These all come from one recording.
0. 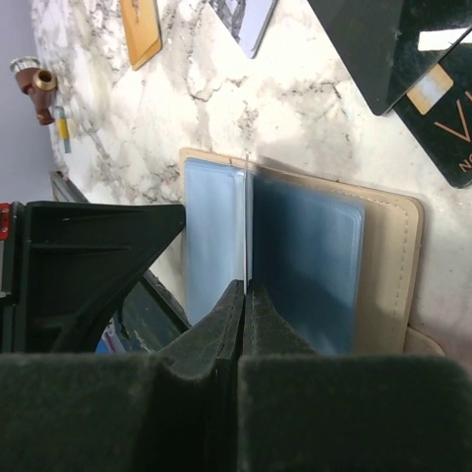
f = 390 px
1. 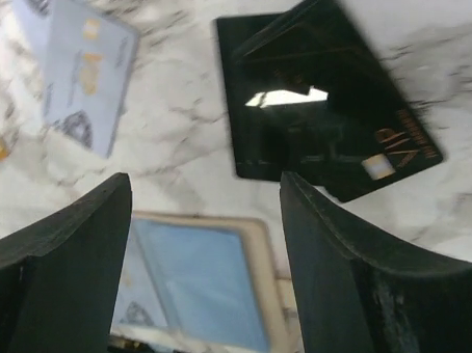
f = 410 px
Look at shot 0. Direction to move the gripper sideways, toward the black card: right.
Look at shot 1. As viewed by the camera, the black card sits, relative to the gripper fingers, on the right.
